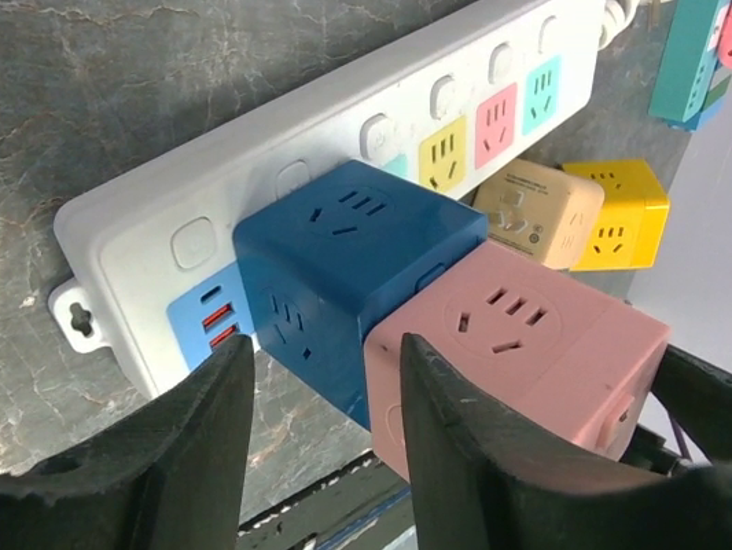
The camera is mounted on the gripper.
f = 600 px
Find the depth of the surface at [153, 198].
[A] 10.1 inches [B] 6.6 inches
B
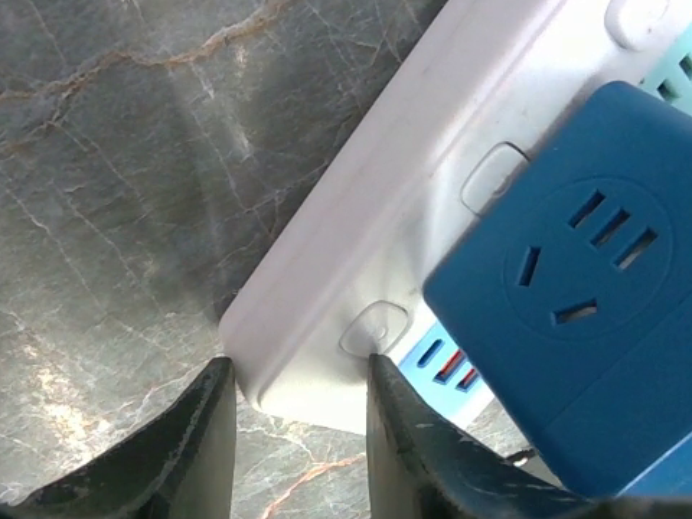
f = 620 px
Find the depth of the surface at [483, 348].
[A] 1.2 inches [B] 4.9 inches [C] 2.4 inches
B
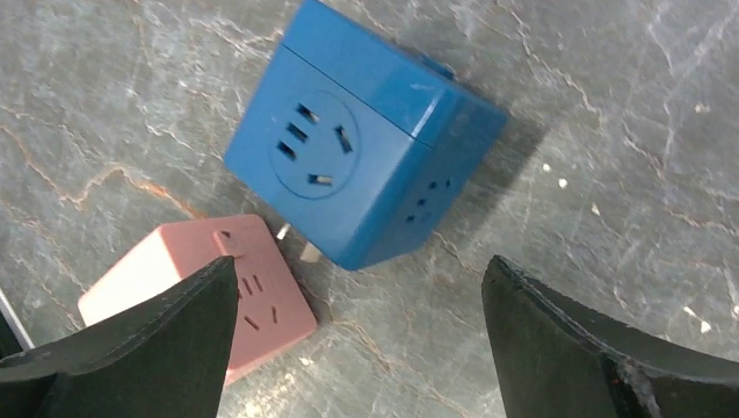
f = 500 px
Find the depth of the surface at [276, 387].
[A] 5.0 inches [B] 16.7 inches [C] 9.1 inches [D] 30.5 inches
C
